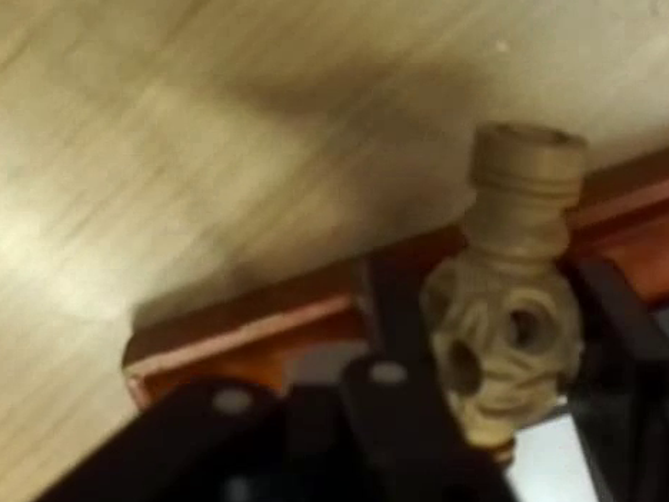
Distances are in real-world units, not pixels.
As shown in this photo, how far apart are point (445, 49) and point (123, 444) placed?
0.293ft

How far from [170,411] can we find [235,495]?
0.040 feet

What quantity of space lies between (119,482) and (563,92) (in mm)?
104

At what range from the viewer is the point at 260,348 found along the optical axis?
0.178 metres

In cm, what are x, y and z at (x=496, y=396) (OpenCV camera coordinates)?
(2.4, 2.2, 15.8)

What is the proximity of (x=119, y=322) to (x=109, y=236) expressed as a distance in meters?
0.016

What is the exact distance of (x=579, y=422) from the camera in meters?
0.168

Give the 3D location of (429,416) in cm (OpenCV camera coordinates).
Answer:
(1.1, 1.8, 11.8)

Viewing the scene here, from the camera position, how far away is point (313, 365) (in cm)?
16.6

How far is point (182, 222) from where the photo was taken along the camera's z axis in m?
0.179

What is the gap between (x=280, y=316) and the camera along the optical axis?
0.175m

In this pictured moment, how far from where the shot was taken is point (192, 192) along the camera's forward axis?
0.177m

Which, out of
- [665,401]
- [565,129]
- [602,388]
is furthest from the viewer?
[565,129]

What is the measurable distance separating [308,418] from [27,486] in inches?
3.63

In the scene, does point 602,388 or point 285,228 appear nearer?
point 602,388

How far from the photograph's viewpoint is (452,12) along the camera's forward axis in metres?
0.168

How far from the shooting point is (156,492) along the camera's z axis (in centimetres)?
10.3

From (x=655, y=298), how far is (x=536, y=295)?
2.7 cm

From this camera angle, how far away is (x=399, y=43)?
0.557ft

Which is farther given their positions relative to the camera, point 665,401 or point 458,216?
point 458,216

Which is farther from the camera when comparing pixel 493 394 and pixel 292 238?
pixel 292 238

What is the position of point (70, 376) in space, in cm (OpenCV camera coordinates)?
(-4.8, 2.3, 18.9)

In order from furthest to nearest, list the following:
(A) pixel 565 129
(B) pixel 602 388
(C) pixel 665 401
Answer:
(A) pixel 565 129
(B) pixel 602 388
(C) pixel 665 401
